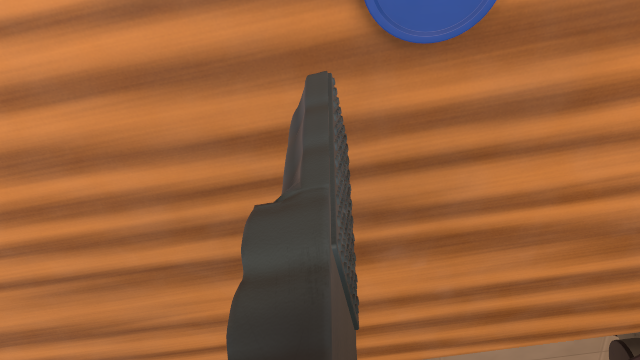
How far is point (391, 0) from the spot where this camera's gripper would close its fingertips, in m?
0.122

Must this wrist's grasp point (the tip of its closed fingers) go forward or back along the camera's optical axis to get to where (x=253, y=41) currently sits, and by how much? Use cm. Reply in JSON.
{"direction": "forward", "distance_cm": 12.0}

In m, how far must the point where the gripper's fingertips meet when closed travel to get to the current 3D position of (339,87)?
0.146

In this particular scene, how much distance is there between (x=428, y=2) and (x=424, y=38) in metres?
0.021

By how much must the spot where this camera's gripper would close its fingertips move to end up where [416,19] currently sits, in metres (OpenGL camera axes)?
(0.048, 0.066, -0.099)

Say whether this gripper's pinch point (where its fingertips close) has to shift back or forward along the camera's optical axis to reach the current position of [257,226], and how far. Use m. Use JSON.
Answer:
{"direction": "back", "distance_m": 0.073}

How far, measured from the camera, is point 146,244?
0.436 m

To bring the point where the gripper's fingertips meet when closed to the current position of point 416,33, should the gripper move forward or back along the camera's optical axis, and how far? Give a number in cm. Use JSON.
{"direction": "forward", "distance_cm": 10.3}

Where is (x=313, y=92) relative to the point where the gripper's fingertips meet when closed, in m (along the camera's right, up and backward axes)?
(-0.011, 0.003, 0.022)

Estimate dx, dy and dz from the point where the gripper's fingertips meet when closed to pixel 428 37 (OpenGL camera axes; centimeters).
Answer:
(5.6, 5.7, -10.4)

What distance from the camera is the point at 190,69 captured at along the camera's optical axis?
333 millimetres

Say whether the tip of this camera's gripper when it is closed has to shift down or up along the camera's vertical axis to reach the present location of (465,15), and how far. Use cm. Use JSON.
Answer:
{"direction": "up", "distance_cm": 6.8}

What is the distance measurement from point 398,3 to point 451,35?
3.8 cm

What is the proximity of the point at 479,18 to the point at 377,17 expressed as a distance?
0.194ft

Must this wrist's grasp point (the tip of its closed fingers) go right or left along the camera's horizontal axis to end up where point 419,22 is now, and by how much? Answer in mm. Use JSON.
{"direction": "right", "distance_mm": 50}

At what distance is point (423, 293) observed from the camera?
48.5cm

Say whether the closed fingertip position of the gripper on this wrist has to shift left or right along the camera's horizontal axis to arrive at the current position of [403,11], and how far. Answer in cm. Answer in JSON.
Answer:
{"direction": "right", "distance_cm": 4.0}

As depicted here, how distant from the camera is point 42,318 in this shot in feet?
1.640

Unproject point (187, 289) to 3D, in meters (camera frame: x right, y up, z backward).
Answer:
(-0.122, -0.101, -0.475)

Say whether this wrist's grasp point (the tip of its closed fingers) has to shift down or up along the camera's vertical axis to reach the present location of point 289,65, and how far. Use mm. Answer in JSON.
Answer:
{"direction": "up", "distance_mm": 46}
